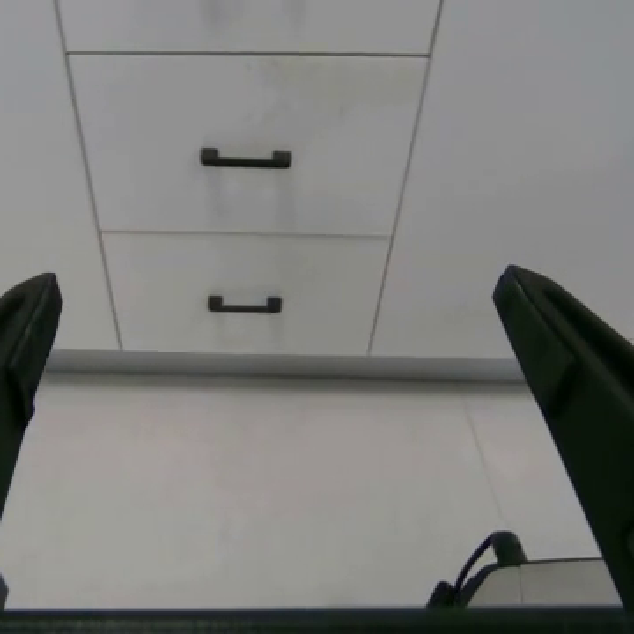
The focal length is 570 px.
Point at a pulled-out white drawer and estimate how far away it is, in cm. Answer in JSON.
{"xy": [108, 25], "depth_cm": 57.1}
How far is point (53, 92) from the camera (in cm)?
61.4
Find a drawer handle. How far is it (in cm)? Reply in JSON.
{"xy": [210, 155], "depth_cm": 64.2}
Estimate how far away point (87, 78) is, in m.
0.604
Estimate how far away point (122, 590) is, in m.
0.717
